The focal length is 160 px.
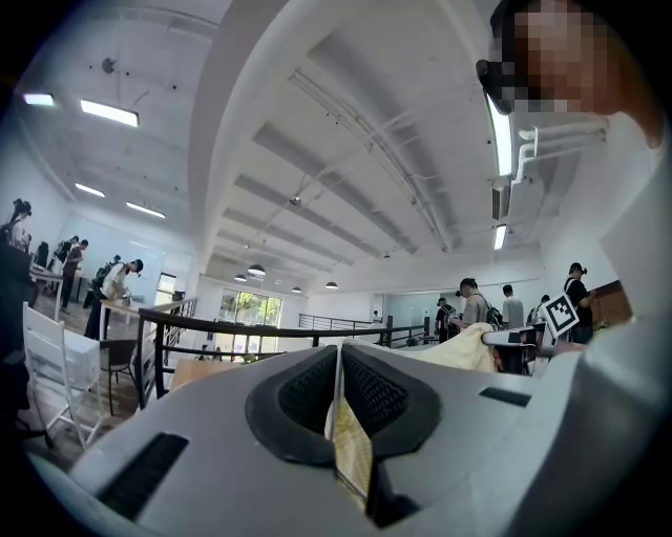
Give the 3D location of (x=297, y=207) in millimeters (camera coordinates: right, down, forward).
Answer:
(-1032, -1630, 3992)

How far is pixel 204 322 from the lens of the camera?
995 mm

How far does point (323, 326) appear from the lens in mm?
7172

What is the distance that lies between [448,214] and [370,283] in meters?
4.019

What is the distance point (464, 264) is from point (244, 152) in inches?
264.22

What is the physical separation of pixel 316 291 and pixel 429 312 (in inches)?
203.15

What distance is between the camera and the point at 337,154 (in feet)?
7.863

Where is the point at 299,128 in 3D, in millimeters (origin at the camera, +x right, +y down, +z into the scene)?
(-563, -2152, 1934)

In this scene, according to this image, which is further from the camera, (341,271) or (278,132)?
(341,271)

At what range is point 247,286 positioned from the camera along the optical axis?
6.874m

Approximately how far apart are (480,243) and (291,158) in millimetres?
5848

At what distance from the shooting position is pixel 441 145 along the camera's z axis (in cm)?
175.8

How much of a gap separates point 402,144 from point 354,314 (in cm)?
613.5

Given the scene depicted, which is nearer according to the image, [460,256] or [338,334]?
[338,334]

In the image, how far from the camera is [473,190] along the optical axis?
7.790 feet

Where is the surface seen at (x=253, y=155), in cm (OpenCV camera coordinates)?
(-160.7, -219.0, 248.9)

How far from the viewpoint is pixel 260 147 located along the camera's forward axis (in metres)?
2.308

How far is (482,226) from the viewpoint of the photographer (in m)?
3.308

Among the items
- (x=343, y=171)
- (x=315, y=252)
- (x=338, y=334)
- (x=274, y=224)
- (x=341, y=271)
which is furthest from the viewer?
(x=341, y=271)

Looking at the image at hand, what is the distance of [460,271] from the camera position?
178.35 inches

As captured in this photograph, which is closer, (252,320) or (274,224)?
(274,224)

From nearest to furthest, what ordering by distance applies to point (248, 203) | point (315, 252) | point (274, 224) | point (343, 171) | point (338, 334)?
point (338, 334) → point (343, 171) → point (248, 203) → point (274, 224) → point (315, 252)

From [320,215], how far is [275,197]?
1.346 m
